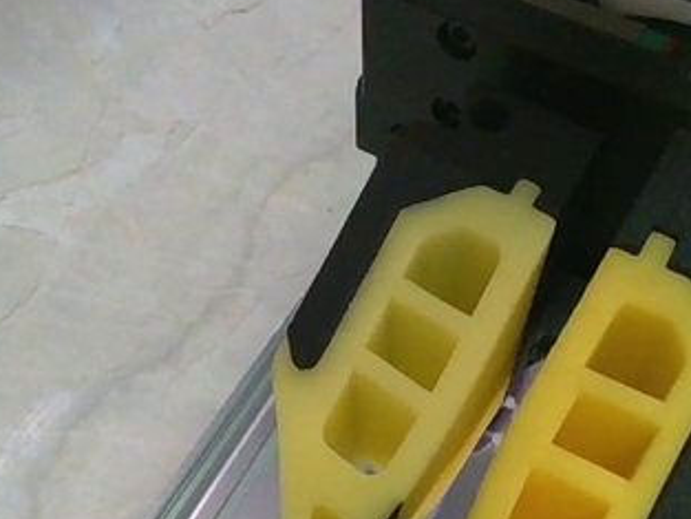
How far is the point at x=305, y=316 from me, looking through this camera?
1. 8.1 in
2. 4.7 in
2. 4.7 in
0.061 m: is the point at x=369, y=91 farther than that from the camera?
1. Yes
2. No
1. Yes
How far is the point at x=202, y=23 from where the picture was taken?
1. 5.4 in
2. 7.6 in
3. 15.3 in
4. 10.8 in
3. 15.3 in
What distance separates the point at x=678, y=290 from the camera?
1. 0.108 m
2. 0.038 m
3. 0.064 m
1. 0.108 m
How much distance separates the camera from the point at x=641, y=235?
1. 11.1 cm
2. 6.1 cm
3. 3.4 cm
1. 11.1 cm
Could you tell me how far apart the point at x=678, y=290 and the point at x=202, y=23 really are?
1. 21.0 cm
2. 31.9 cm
2. 31.9 cm
